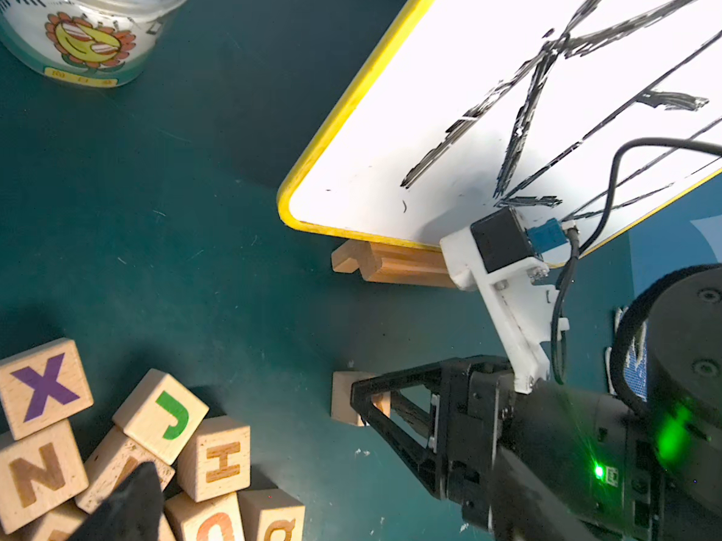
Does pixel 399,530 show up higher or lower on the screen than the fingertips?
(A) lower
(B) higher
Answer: A
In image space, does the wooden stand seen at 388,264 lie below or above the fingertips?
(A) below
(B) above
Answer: B
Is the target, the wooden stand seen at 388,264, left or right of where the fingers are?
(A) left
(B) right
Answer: B
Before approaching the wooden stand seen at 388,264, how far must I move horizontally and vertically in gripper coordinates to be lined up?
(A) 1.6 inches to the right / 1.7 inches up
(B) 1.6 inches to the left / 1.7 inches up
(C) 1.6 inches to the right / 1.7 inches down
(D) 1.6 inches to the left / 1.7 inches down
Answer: C
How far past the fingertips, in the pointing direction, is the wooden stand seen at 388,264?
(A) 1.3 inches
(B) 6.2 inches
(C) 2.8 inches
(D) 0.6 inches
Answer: B
